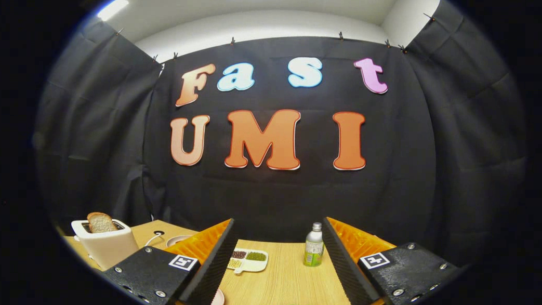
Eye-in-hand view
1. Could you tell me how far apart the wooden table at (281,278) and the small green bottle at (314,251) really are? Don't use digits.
Fourteen centimetres
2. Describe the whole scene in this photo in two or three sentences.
A two-fingered gripper with orange inner surfaces is held over a light wooden table, with a white toaster on the left and a bottle with green on it near the middle. Behind the table hangs a black curtain with large colourful letters reading "Fast UMI". The image has the round, dark-cornered look of a fisheye lens.
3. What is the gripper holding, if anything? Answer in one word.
Nothing
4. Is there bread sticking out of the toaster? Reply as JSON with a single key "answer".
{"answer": "yes"}
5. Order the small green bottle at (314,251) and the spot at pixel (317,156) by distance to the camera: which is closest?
The small green bottle at (314,251)
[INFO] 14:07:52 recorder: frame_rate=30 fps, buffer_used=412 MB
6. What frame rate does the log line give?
The log line gives a frame rate of 30 fps.
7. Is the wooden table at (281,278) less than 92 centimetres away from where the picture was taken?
Yep
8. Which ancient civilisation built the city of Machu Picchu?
The Inca
